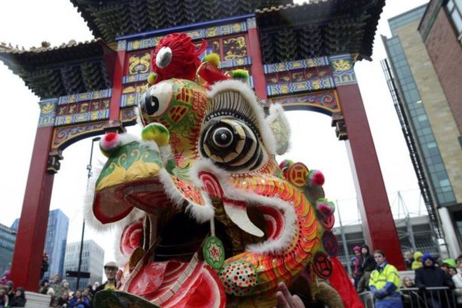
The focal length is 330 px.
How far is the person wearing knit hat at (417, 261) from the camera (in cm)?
551.6
